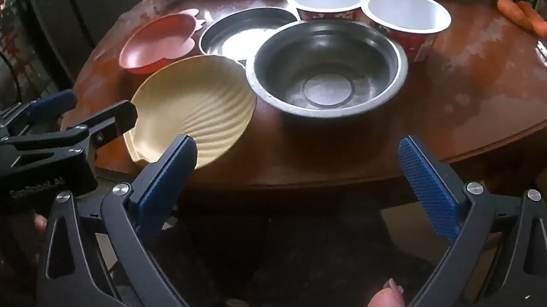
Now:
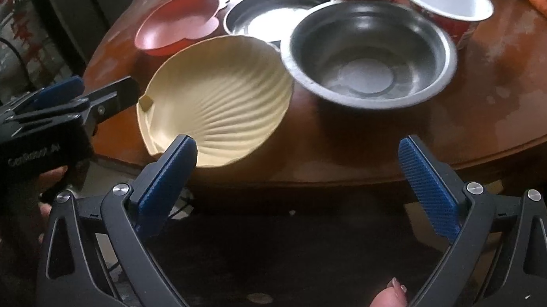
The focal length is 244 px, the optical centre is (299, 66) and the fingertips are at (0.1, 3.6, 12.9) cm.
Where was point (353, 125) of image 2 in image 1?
[312, 134]
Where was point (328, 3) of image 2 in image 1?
[292, 23]
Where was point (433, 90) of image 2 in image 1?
[382, 99]
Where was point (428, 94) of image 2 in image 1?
[377, 103]
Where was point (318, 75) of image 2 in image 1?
[282, 90]
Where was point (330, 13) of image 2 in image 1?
[293, 33]
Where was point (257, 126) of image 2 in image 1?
[226, 136]
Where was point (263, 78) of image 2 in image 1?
[232, 94]
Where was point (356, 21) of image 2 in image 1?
[318, 39]
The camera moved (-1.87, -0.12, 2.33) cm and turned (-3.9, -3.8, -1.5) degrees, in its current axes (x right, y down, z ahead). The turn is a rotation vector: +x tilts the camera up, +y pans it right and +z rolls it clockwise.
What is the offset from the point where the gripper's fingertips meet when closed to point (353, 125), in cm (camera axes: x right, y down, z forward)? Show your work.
In image 1: (312, 134)
Lens distortion: small
Corrected for the turn = (312, 134) rotated by (3.9, 3.8, 1.5) degrees = (326, 117)
Shift in x = 326 - 353 = -27 px
Pixels from centre = 326 - 299 = 27 px
Depth = (focal length * move right - pixels from centre * move ahead) / shift = (244 * (-1.87) - 27 * 2.33) / (-27) = (-456.28 - 62.91) / (-27) = -519.19 / (-27) = 19.2 cm
Right of the camera ≈ 4.3 cm
Down from the camera ≈ 4.8 cm
From the fingertips = (right, down, depth) - fingertips = (4.3, 4.8, 19.2) - (0.1, 3.6, 12.9) = (4.2, 1.2, 6.3) cm
If I closed now, would that point be between the fingertips? no
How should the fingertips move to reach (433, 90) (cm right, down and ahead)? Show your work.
In image 1: (382, 99)
Lens distortion: too large to triangulate
Depth ≈ 14.4 cm
Right of the camera ≈ 8.9 cm
Down from the camera ≈ 1.6 cm
From the fingertips = (right, down, depth) - fingertips = (8.9, 1.6, 14.4) - (0.1, 3.6, 12.9) = (8.8, -2.0, 1.5) cm
If I closed now, would that point be between the fingertips? no
